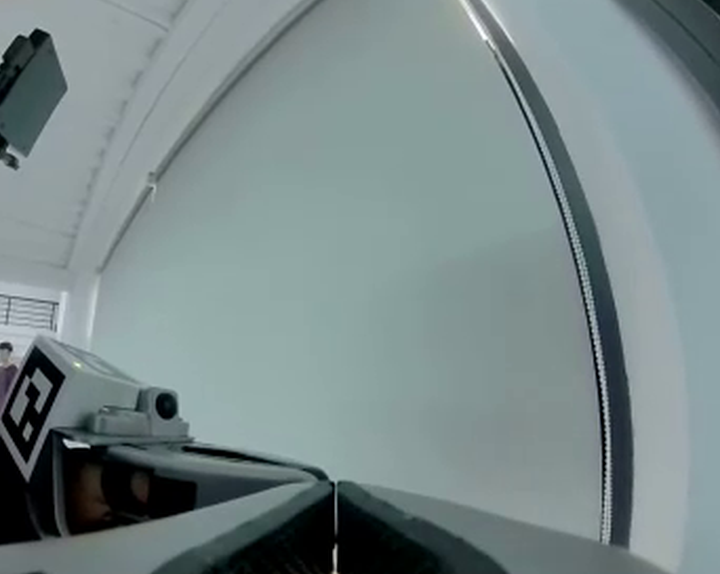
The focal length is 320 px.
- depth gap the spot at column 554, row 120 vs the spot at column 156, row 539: 39.3 cm
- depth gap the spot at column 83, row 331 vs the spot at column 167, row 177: 99.7 cm
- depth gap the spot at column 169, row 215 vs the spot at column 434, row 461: 94.7 cm
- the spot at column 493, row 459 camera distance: 41.4 cm
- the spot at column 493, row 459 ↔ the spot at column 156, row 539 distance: 48.2 cm
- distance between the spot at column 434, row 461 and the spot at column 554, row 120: 57.4 cm
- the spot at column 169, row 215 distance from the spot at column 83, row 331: 232.1 cm
